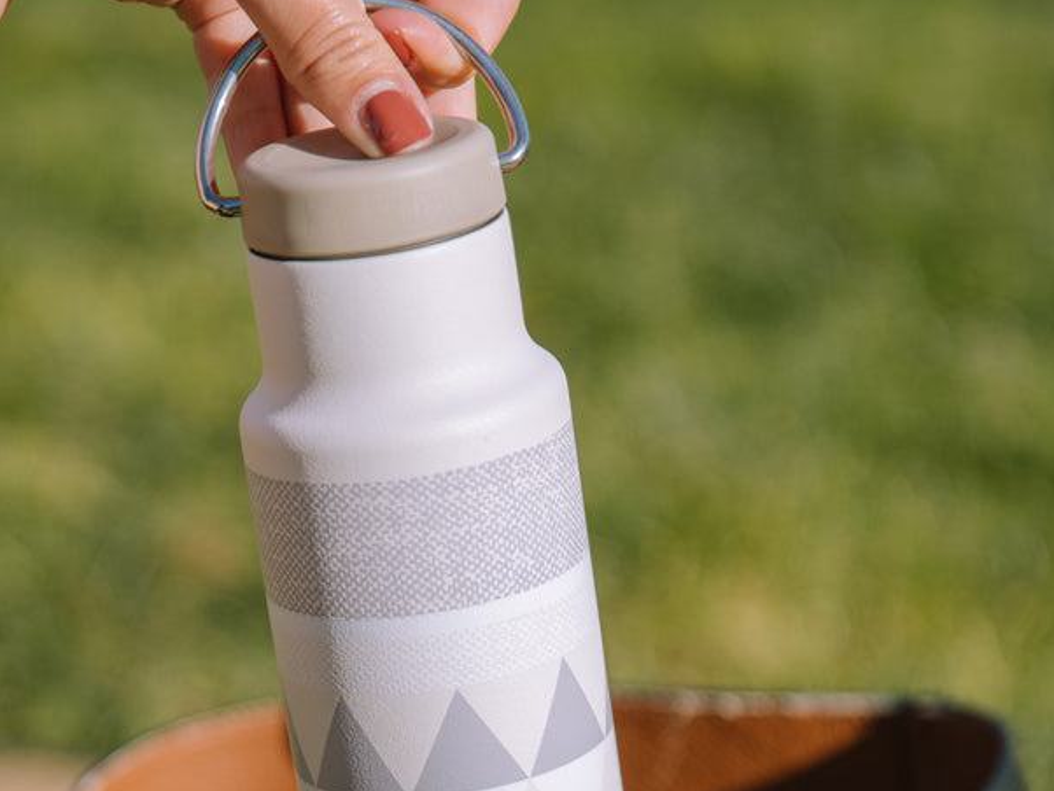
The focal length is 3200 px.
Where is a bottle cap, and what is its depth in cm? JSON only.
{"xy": [368, 193], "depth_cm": 66.5}
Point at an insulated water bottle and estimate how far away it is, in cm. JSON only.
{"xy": [442, 657], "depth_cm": 69.1}
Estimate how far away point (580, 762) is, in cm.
71.5
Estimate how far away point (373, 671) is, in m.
0.695
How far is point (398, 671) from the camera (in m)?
0.694
